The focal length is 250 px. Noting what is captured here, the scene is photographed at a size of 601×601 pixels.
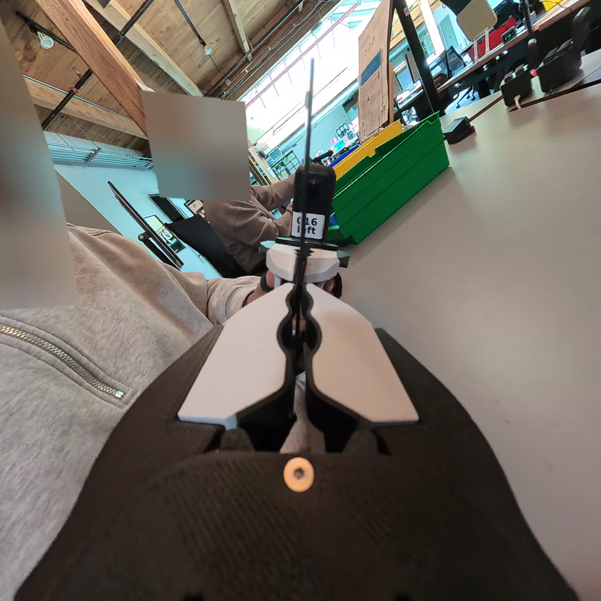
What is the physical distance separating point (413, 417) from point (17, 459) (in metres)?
0.220

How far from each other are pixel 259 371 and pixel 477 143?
69.4cm

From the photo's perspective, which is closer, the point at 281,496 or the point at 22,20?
the point at 281,496

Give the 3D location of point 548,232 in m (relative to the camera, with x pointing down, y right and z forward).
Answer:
(-0.062, 0.225, 0.228)

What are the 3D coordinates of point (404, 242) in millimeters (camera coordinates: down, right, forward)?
(-90, 160, 390)

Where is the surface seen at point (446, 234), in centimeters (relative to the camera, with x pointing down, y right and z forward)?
(-8.7, 19.2, 33.2)

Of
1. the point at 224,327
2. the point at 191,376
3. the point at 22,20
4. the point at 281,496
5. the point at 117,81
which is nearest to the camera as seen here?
the point at 281,496

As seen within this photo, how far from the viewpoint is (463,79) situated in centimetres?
227.6

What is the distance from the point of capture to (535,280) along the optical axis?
0.653ft

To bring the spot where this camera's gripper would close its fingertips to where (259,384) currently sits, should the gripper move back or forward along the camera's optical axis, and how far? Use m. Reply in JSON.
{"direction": "back", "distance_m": 0.072}

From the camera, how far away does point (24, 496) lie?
0.139 meters

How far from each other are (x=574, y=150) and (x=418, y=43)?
1.513 meters

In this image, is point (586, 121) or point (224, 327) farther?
point (586, 121)

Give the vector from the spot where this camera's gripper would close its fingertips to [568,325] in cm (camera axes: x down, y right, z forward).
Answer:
(2.3, 17.0, 1.4)

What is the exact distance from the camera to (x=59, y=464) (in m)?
0.158

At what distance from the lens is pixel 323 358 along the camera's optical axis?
8.3 centimetres

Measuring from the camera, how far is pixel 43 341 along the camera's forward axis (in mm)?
201

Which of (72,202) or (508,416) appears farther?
(72,202)

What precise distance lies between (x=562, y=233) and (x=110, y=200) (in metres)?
5.132

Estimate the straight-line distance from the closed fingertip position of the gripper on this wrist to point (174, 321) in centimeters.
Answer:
27.2

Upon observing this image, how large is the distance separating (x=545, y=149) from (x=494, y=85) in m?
3.292

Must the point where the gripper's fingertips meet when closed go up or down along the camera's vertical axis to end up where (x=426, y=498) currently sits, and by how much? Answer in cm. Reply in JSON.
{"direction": "down", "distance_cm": 4.4}

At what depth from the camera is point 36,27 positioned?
2.371 meters

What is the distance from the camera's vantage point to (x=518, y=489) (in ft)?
0.392

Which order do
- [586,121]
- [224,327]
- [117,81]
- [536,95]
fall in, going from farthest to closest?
[117,81], [536,95], [586,121], [224,327]

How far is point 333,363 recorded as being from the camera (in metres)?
0.082

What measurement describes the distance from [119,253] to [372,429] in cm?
39.0
